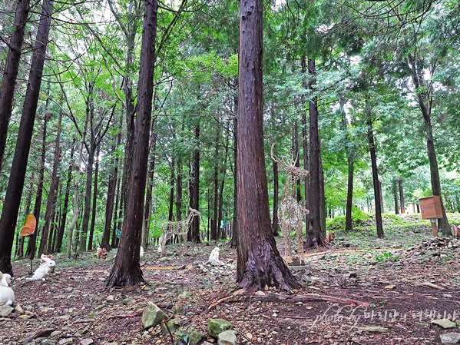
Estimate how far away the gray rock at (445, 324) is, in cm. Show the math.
Opposite edges: (431, 323), (455, 323)
Actual span ≈ 22.9 cm
Apparent span = 455 − 431 = 24 px
Focal length ≈ 290 px
Depth = focal length × actual span ÷ apparent span = 290 × 22.9 ÷ 24 = 276.7 cm
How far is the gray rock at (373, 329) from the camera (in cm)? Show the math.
Opposite edges: (358, 329), (388, 329)
Actual span ≈ 29.0 cm
Apparent span = 388 − 358 = 30 px
Depth = focal length × actual span ÷ apparent span = 290 × 29.0 ÷ 30 = 280.3 cm
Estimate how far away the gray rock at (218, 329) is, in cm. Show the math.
Opposite edges: (207, 327), (232, 327)
Actual span ≈ 24.6 cm
Apparent span = 232 − 207 = 25 px
Depth = focal length × actual span ÷ apparent span = 290 × 24.6 ÷ 25 = 285.4 cm
